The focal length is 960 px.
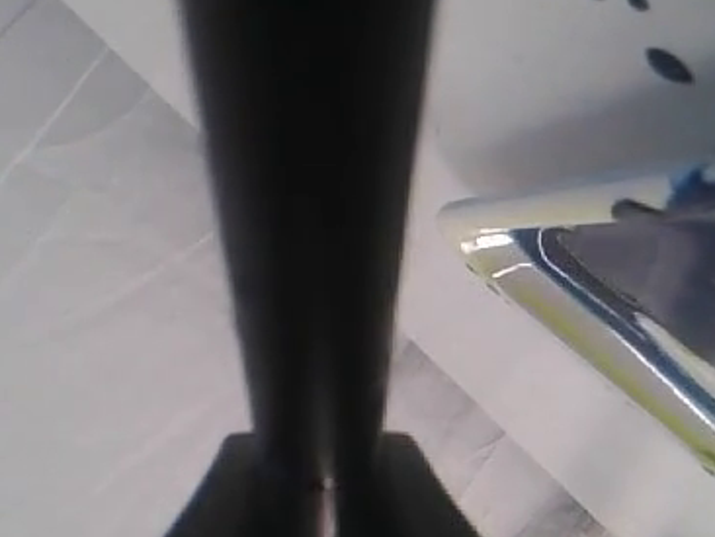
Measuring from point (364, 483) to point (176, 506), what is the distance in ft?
2.173

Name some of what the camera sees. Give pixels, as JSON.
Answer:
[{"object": "brush", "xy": [299, 114]}]

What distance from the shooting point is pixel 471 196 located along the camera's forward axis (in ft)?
0.770

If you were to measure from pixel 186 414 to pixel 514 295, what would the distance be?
50.6 centimetres

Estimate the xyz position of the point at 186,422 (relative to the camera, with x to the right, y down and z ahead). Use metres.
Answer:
(-0.127, 0.114, 0.709)

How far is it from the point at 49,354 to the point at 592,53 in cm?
54.3

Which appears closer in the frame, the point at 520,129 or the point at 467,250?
the point at 520,129

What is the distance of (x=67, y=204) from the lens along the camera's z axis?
0.581 m

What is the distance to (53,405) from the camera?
0.630 metres

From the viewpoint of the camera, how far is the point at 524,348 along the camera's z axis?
38.9 centimetres

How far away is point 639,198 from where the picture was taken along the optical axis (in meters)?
0.125

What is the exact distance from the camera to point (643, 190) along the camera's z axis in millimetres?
123

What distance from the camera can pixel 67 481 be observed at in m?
0.660

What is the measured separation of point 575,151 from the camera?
16.3cm

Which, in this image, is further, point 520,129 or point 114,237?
point 114,237

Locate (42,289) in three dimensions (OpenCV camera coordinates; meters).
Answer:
(-0.197, 0.013, 0.593)

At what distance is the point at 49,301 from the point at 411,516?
542mm

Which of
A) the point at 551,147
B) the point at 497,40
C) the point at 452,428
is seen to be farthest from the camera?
the point at 452,428
